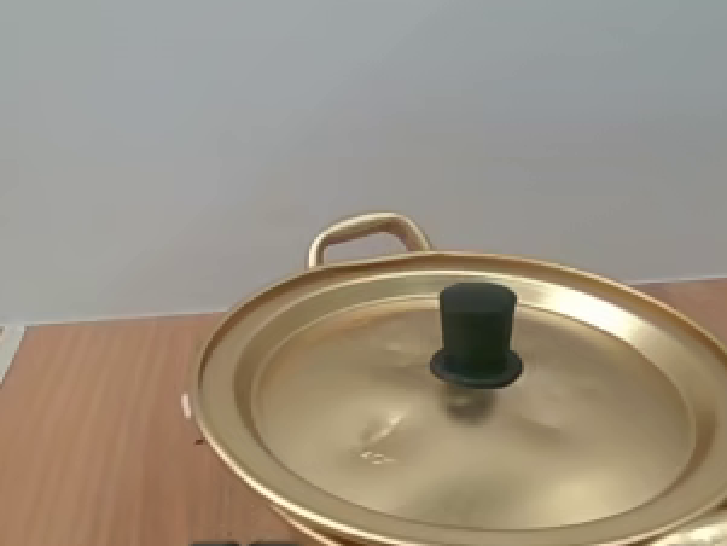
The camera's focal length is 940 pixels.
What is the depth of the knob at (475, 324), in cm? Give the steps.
Physical span: about 3.1 cm
Edges: (475, 283), (475, 390)
Span in pixels = 390 - 283 = 107 px
Depth = focal length * physical span / span in pixels = 940 * 3.1 / 107 = 27.2 cm
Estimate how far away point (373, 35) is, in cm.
42.7
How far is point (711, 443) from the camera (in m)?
0.258
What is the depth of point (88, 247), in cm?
47.4
